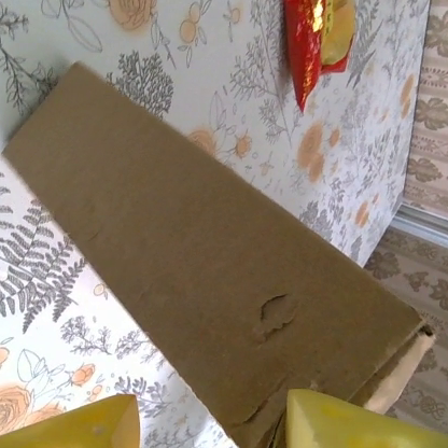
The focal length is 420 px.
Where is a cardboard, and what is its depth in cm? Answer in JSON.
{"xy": [254, 307], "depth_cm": 11.1}
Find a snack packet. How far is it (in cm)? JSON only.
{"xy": [321, 26], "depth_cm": 27.7}
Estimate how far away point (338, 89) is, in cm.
40.2
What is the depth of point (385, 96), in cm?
51.2
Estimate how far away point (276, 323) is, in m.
0.108
